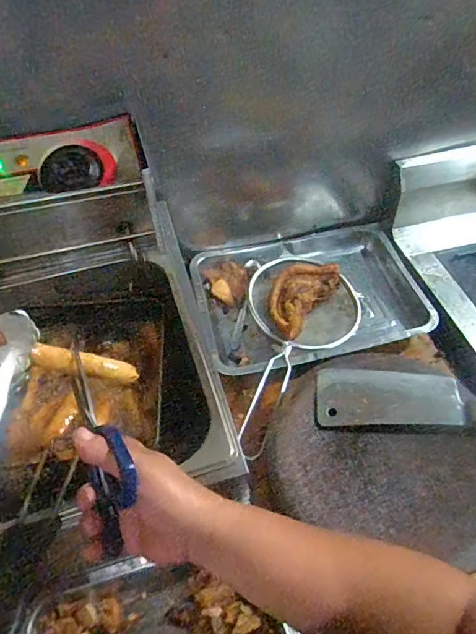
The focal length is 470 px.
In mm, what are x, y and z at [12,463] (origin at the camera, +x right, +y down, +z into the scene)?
(-237, 155, 511)

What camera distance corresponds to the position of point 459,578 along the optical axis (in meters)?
0.314

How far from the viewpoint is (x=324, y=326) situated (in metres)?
0.711

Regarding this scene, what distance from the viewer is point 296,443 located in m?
0.557

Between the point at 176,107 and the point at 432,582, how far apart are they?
70.9cm

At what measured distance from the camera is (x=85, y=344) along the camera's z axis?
0.610 metres

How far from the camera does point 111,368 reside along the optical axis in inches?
18.06

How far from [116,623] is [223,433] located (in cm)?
23.0

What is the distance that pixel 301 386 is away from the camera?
0.601m

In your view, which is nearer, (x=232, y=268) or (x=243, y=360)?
(x=243, y=360)

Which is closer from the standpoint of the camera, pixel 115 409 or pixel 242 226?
pixel 115 409

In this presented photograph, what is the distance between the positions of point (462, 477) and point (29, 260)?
587mm

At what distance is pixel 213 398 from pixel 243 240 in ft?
1.353

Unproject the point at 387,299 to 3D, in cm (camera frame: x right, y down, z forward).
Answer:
(24.6, -3.0, 76.4)

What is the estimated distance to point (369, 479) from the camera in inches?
20.78

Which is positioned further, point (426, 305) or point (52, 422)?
point (426, 305)

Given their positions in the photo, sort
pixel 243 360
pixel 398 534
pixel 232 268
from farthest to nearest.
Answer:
pixel 232 268, pixel 243 360, pixel 398 534

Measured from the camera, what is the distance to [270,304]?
2.307ft

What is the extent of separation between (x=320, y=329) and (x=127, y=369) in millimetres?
331

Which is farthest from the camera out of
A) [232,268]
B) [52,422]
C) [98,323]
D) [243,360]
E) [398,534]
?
[232,268]

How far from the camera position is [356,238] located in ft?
2.778

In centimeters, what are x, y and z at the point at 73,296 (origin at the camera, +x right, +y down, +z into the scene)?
(-21.0, -2.6, 61.7)

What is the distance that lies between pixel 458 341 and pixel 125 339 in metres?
0.472
